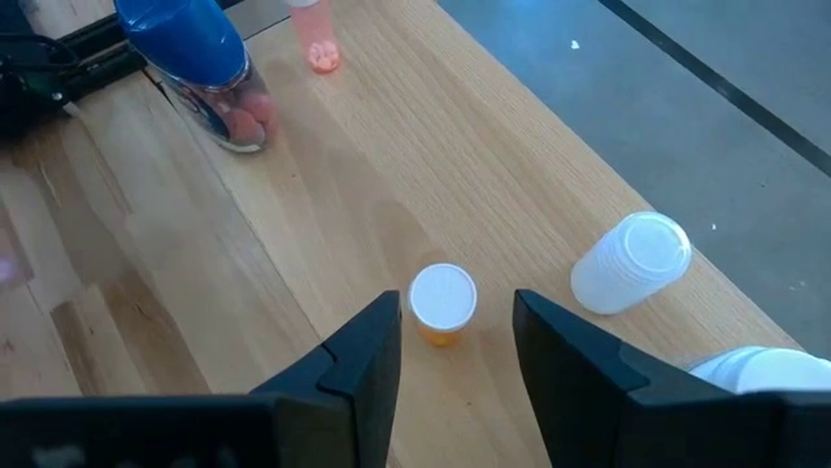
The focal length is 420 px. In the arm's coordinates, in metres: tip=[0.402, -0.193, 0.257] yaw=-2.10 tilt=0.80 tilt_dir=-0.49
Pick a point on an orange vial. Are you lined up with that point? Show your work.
Orange vial: pixel (443, 304)
Spot straight below the gripper: (452, 369)
Gap right in the picture ≈ -0.005 m
Gap up in the picture ≈ 0.015 m
Picture right, in the arm's axes = (cos(yaw), sin(yaw)) = (cos(-2.10), sin(-2.10)) = (-0.505, -0.863)
Picture up, in the arm's axes = (-sin(yaw), cos(yaw)) = (0.863, -0.505)
Move = gap right · picture right + gap up · picture up = -0.005 · (-0.505, -0.863) + 0.015 · (0.863, -0.505) = (0.015, -0.003) m
Goal = tip + move = (0.402, -0.193) + (0.015, -0.003) = (0.417, -0.196) m
Distance to move = √(0.015² + (-0.003)²) = 0.015 m
Lined up (within 0.02 m)? 0.015 < 0.02, so yes
